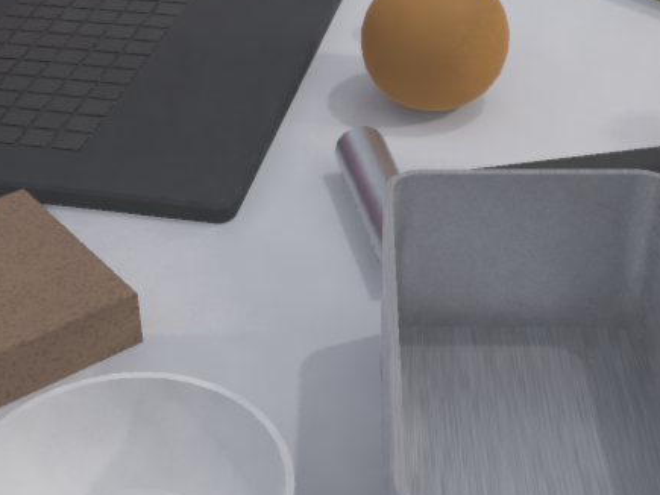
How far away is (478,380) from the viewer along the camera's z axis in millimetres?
518

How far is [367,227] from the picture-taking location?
589 millimetres

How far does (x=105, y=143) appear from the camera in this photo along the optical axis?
0.661 meters

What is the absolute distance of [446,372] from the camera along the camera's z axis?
0.522 m

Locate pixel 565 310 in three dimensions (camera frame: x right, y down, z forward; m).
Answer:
(0.101, 0.027, 0.541)

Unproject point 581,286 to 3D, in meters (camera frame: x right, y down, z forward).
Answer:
(0.106, 0.016, 0.533)

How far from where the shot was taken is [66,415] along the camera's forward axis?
46.2 cm

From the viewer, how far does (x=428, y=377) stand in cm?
51.9

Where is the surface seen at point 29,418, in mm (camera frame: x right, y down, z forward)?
(-111, 63, 453)

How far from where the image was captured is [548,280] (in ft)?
1.744

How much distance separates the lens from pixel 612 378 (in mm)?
518

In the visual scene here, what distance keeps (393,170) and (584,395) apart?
158 mm

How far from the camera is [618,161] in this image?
0.617 meters
